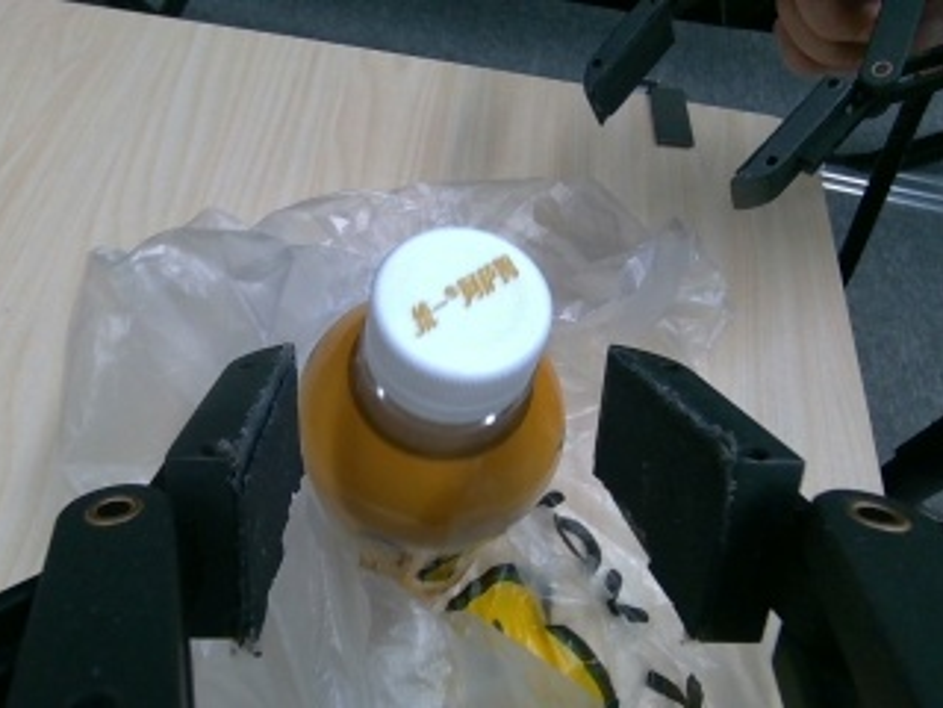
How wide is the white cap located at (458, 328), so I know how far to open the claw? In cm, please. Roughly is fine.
I'd say 3 centimetres.
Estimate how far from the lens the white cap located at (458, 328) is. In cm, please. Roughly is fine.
I'd estimate 10 centimetres.
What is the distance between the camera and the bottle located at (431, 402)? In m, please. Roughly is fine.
I'd estimate 0.10 metres.
